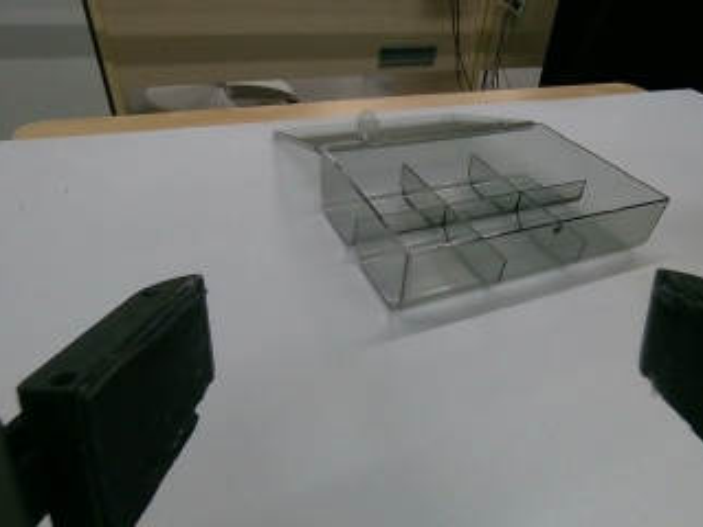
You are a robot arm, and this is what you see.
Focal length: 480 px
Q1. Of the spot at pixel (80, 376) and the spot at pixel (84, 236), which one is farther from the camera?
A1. the spot at pixel (84, 236)

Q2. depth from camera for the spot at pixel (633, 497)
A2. 17.7 cm

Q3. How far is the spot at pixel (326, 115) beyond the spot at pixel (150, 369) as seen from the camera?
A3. 44.6 cm

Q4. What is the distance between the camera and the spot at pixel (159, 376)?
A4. 7.5 cm

